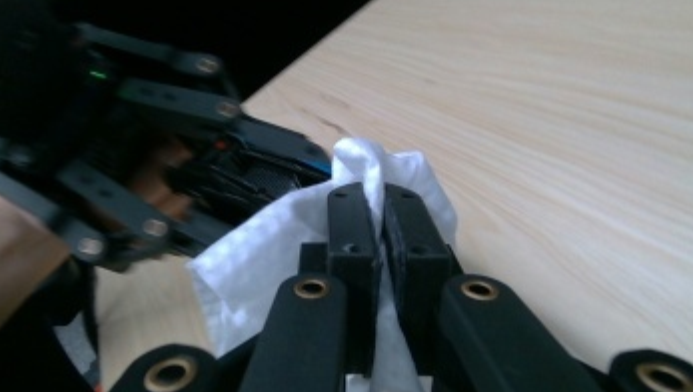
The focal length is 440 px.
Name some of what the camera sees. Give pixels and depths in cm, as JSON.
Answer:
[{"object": "white wet wipe", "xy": [290, 233], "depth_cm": 10.8}]

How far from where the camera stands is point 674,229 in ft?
0.65

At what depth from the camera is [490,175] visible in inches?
10.55

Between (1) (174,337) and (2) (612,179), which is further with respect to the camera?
(1) (174,337)

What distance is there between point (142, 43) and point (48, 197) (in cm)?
6.7

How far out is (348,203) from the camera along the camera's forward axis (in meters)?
0.10

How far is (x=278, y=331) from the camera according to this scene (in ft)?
0.20

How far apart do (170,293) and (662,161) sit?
0.33 meters

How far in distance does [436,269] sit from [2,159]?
157mm

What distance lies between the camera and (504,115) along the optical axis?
0.30 metres

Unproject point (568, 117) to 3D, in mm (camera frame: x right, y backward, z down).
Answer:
(135, -270, -48)

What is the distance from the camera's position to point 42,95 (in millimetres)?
149

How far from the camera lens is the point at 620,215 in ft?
0.70

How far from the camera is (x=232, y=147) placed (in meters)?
0.16

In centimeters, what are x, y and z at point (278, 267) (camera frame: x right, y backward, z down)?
(-1.7, -10.6, 1.7)

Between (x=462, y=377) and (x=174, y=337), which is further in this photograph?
(x=174, y=337)

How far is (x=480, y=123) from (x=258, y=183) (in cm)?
19.5

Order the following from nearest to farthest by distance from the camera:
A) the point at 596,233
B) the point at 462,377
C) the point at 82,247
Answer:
1. the point at 462,377
2. the point at 82,247
3. the point at 596,233
